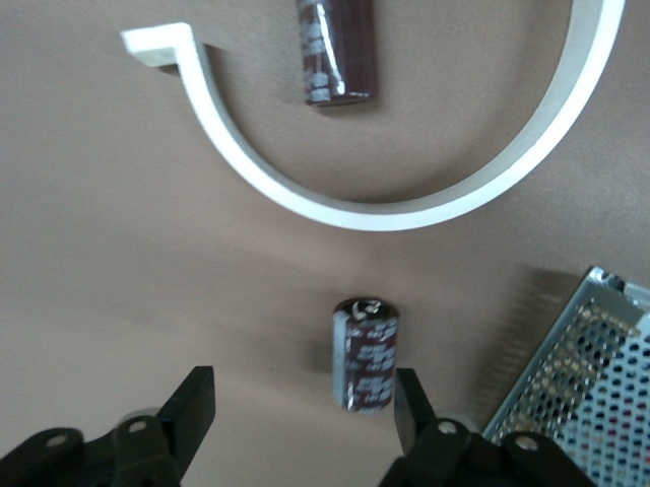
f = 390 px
What is the distance between the camera and the spot at pixel <104, 67>? (Unit: metres) Format: JSON
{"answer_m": 0.172}
Say how far the small capacitor at <366, 353> is from the spot at pixel <207, 198>. (Unit: metres) Format: JSON
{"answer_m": 0.103}
how far away is the small capacitor at <366, 353> from the camera in this shot
(Unit: metres) Format: JSON
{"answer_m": 0.175}
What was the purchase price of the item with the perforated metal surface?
The price of that item cannot be determined from the photo.
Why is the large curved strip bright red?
The large curved strip is in fact white, not red.
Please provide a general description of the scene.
Two dark brown cylindrical components resembling capacitors rest on a plain beige-grey surface, one of them partly within a white curved piece at the top of the view. A metal enclosure with a perforated surface is partly visible at the right. Two black gripper fingers extend into the view from the bottom edge.
How do the spot at pixel <95, 431> and the spot at pixel <604, 360> compare, which is closer to the camera? Format: JSON
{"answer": "spot at pixel <604, 360>"}
